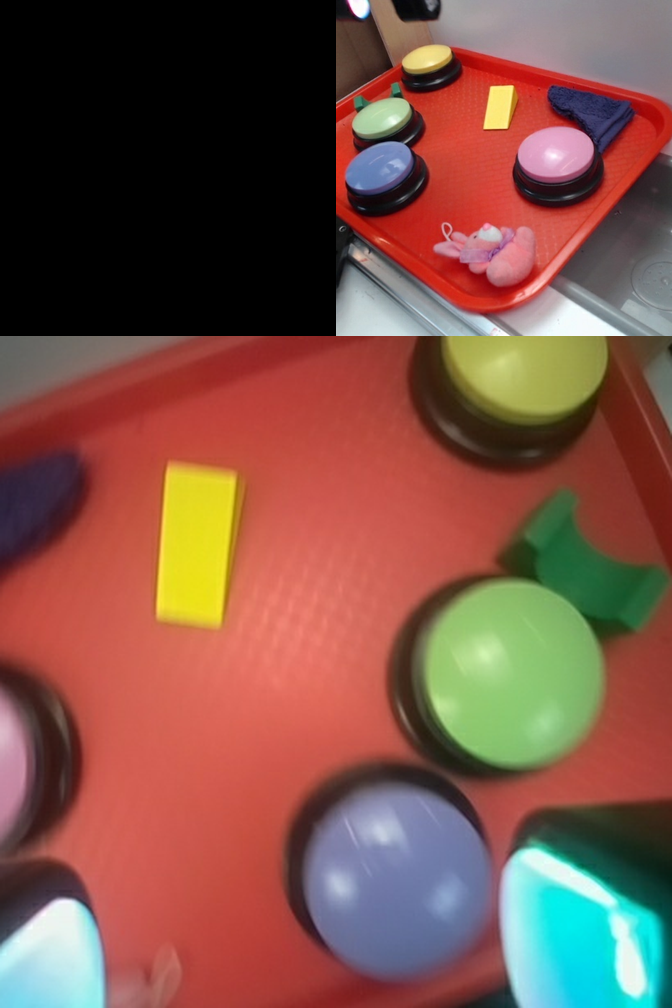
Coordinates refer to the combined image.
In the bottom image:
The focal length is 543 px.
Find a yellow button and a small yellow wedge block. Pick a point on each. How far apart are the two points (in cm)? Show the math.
Yellow button: at (523, 356), depth ≈ 20.6 cm
Small yellow wedge block: at (198, 541), depth ≈ 22.1 cm
Offset across the image ≈ 14.9 cm
Depth offset = 22.1 - 20.6 = 1.5 cm
Total distance = √(offset across the image² + depth offset²) = √(14.9² + 1.5²) = 15.0 cm
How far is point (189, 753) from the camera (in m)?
0.233
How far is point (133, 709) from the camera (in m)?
0.233
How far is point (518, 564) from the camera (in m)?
0.228
